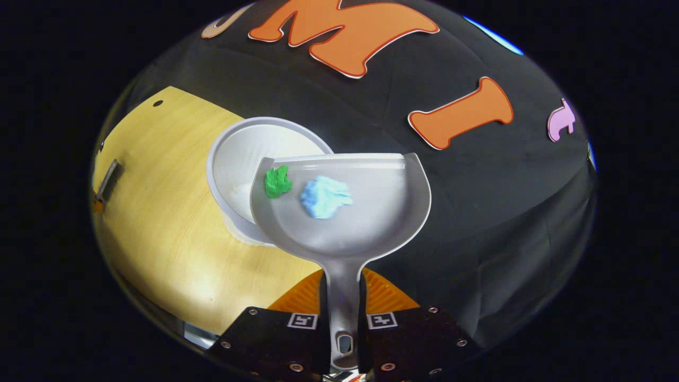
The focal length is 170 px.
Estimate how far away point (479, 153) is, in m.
0.302
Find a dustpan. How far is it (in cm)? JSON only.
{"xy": [371, 217], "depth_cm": 16.4}
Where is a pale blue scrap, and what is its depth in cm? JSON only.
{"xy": [324, 197], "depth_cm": 16.4}
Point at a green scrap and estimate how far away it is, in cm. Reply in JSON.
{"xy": [277, 181], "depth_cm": 16.5}
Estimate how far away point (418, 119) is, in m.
0.311
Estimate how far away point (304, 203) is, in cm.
16.6
